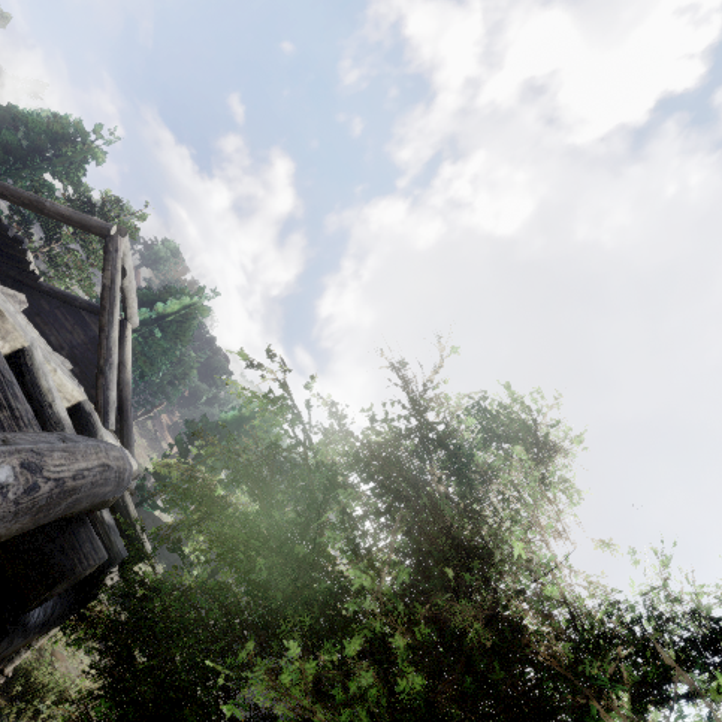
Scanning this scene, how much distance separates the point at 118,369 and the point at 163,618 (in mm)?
12746

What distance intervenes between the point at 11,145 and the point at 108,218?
9.17 meters

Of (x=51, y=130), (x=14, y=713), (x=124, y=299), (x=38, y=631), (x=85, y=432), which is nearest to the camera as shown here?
(x=38, y=631)

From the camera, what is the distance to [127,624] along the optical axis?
5.16m

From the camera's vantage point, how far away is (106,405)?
1134 centimetres

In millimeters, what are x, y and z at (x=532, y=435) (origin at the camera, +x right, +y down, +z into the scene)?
(1750, 746, 4820)

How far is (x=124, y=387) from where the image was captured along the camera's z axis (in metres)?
15.9

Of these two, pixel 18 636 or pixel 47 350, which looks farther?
pixel 47 350

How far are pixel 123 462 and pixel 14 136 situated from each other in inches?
1223

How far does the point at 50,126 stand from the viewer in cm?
2654

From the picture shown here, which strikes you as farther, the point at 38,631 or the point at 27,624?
the point at 38,631

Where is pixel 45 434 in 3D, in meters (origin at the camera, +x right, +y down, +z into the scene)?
(-1.43, 0.33, 2.25)

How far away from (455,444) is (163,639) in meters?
3.89

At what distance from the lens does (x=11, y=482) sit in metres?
1.70

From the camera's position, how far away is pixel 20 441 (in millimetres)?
1923

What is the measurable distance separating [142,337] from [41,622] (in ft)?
101

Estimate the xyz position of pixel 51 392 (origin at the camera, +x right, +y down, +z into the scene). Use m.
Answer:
(-3.09, 0.30, 4.94)

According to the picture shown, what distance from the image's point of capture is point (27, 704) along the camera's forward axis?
10927 mm

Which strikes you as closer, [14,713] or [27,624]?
[27,624]

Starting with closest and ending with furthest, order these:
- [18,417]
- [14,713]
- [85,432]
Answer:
[18,417], [85,432], [14,713]

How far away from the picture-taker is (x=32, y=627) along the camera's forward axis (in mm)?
3258

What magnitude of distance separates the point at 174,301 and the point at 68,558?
30.3m

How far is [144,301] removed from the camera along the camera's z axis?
3247 cm
